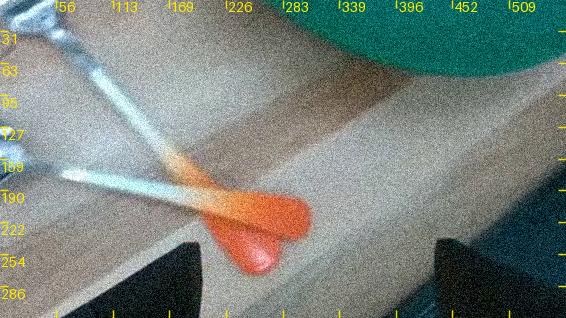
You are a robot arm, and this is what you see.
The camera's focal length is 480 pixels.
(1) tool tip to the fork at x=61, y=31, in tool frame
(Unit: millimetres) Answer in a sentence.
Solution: The end effector reaches the fork at x=61, y=31 with its fingertips after moving 108 millimetres to the left, 44 millimetres up and 135 millimetres forward.
